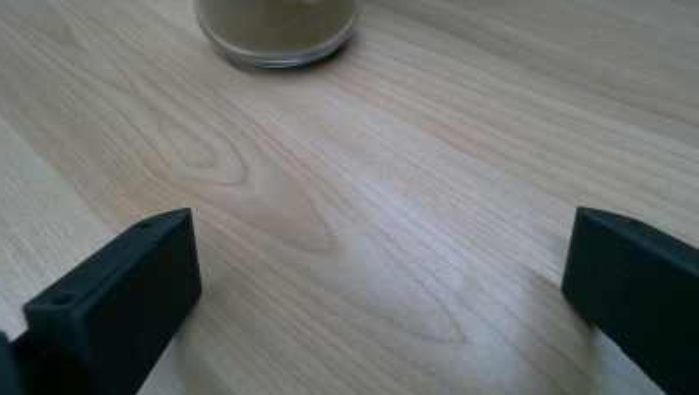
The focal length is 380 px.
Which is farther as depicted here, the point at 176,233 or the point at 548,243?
the point at 548,243

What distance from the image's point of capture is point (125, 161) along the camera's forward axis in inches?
6.10

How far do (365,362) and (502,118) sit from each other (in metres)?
0.124

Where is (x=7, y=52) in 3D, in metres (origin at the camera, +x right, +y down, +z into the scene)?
(-0.183, -0.078, 0.198)

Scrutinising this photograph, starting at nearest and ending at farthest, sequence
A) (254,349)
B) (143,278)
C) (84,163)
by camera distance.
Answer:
(143,278)
(254,349)
(84,163)

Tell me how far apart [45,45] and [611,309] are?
10.86 inches

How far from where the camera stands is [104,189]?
0.147m

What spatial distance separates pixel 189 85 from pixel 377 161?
0.103 m

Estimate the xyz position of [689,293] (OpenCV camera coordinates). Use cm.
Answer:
(5.8, 1.6, 6.5)

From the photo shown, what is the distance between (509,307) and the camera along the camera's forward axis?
0.122 meters

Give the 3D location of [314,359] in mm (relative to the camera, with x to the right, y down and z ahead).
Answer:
(-10, 48, 111)

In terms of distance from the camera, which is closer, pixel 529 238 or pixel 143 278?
pixel 143 278

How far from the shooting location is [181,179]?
0.150 meters

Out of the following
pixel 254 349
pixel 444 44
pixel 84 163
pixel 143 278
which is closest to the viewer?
pixel 143 278

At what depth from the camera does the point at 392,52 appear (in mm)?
202

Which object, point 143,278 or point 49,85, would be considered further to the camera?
point 49,85

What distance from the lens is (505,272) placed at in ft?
0.422

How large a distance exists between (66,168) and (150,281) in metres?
0.117

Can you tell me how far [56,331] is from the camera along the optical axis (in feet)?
0.175

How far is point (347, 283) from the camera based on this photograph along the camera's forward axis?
126 mm

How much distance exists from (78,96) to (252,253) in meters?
0.127

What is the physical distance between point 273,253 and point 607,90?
179 millimetres

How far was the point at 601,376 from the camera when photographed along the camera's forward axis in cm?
11.0
